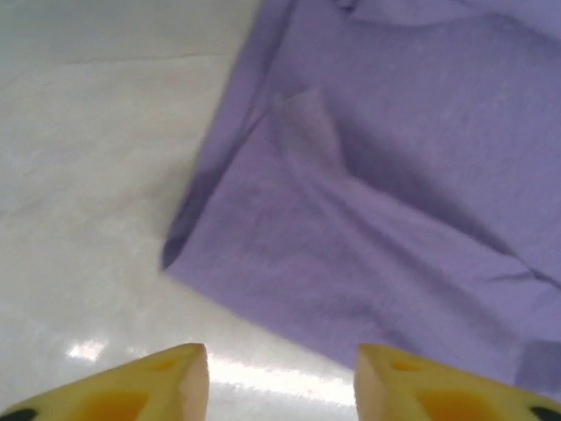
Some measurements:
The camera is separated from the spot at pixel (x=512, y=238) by twenty-one centimetres.
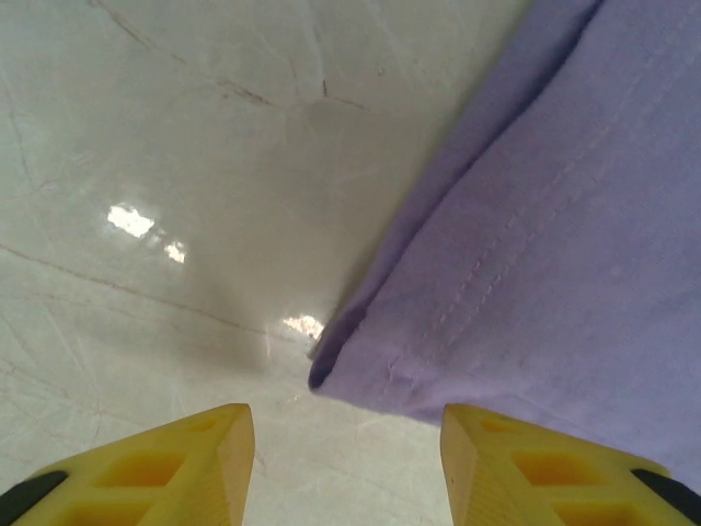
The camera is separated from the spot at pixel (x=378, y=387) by eleven centimetres.
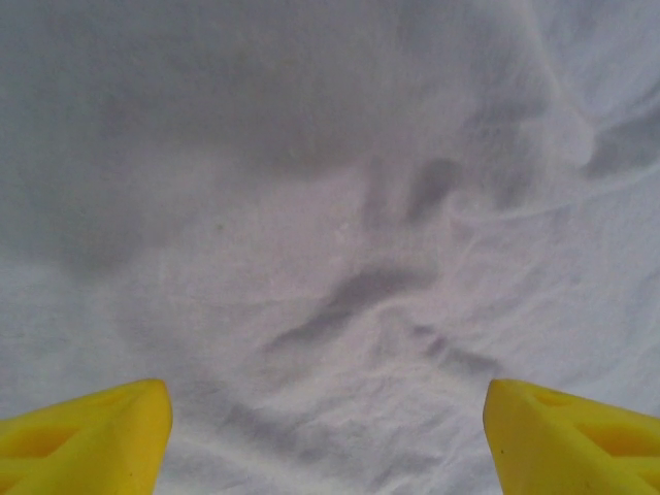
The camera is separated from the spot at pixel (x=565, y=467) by six centimetres.
